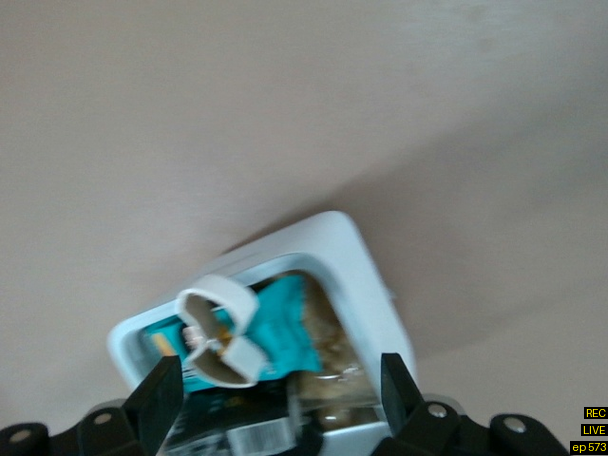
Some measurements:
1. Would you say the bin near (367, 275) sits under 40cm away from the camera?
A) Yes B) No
A) Yes
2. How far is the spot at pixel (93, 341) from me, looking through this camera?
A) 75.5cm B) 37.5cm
B) 37.5cm
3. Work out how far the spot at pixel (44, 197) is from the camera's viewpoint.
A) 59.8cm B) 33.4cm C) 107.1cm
B) 33.4cm
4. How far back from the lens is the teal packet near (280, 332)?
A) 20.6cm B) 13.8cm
A) 20.6cm
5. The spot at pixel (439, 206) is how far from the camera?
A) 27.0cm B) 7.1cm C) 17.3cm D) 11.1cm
A) 27.0cm
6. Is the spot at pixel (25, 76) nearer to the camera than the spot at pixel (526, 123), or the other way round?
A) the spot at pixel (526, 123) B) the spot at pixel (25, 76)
A) the spot at pixel (526, 123)
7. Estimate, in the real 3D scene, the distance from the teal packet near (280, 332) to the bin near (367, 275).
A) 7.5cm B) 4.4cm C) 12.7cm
A) 7.5cm
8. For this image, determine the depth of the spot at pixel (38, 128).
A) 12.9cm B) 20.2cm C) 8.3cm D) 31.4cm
D) 31.4cm
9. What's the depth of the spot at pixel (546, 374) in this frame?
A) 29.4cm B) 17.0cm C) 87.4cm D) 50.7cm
A) 29.4cm
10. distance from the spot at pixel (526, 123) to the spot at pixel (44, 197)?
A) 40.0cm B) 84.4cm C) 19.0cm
A) 40.0cm
